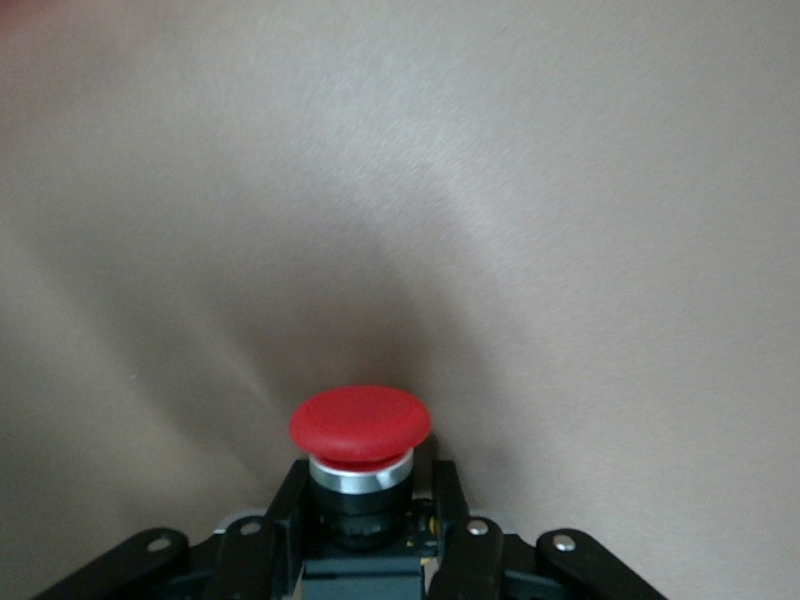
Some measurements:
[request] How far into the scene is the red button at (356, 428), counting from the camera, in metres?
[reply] 0.128 metres.
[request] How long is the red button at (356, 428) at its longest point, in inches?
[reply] 1.5 inches.
